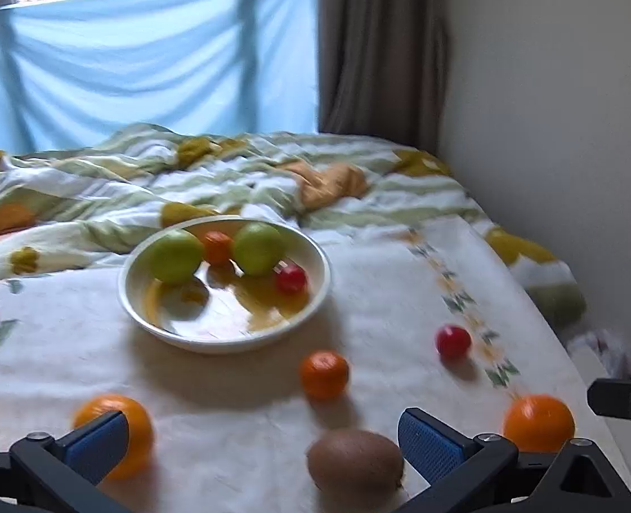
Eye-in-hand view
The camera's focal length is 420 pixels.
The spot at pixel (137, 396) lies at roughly 0.29 m from the camera.
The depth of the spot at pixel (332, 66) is 1.38 m.
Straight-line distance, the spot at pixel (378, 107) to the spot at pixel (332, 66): 0.22 m.
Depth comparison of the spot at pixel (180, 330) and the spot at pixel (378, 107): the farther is the spot at pixel (378, 107).
